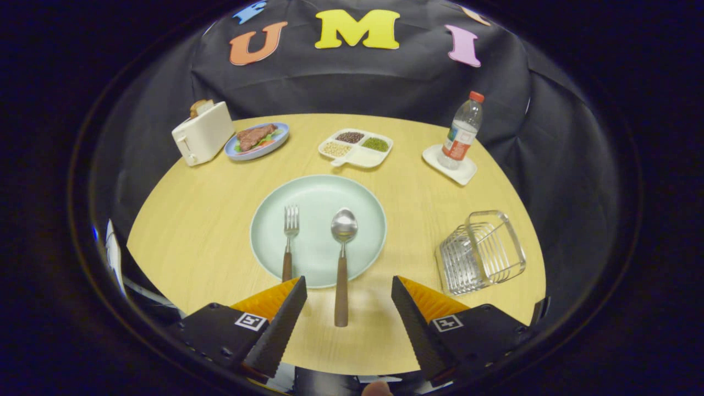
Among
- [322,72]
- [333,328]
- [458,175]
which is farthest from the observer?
[322,72]

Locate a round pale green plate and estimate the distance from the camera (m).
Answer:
(318, 190), 0.312 m

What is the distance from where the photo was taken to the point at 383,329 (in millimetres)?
161

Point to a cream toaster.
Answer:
(202, 133)

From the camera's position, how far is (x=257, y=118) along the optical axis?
1.998 feet

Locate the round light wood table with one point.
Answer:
[198,220]

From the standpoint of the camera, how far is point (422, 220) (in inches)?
11.30

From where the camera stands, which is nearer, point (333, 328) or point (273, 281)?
point (333, 328)

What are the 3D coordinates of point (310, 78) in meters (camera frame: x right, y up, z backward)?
(-0.201, 0.611, -0.559)

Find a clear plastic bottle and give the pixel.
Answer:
(463, 131)

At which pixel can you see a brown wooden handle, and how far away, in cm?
(287, 267), 18.5 cm

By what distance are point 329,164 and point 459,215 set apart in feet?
0.977

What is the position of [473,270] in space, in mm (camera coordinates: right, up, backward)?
(171, -115, -199)

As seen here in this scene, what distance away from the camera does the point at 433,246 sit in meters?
0.252

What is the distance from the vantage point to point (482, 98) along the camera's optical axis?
22.6 cm

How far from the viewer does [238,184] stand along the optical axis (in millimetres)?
327

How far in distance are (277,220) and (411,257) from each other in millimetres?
217

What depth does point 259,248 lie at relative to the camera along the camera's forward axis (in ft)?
0.705

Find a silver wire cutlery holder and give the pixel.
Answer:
[481, 252]

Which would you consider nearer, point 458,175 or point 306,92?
point 458,175

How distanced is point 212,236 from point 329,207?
0.231m

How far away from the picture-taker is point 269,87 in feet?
1.875

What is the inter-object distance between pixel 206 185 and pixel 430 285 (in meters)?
0.528
